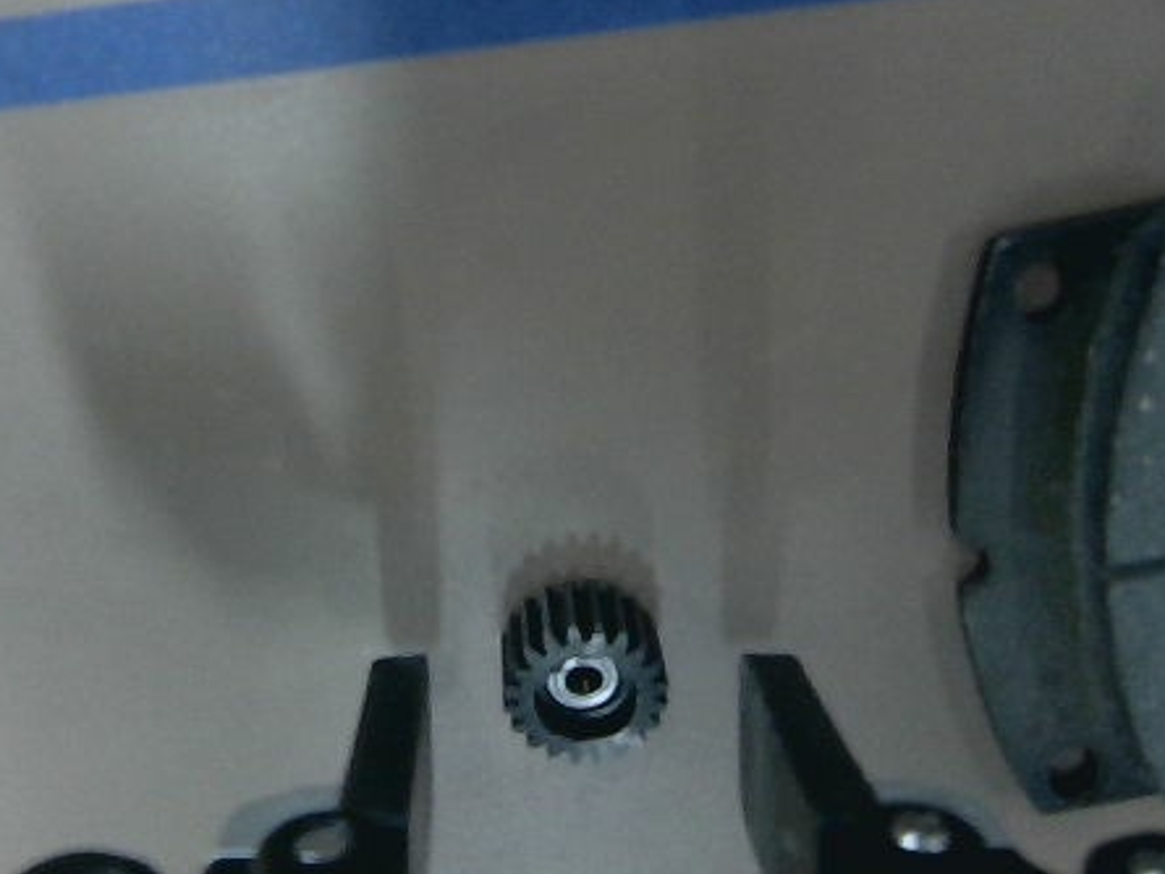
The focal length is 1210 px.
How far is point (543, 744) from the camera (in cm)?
16.0
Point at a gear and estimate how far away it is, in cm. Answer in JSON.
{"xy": [582, 652], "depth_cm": 15.6}
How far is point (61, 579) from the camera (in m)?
0.161
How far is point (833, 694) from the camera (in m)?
0.170
